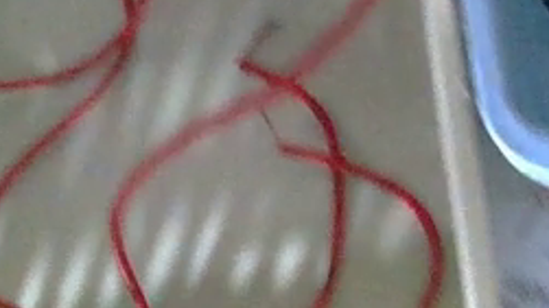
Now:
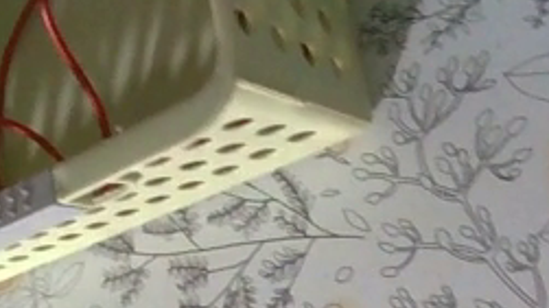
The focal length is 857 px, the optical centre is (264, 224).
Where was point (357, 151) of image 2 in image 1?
out of view
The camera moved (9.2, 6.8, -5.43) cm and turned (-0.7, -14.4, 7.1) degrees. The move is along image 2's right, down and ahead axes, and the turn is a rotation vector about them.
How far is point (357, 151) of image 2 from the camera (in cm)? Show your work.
Same point in image 1: out of view, so can't triangulate
Estimated depth ≈ 26.6 cm
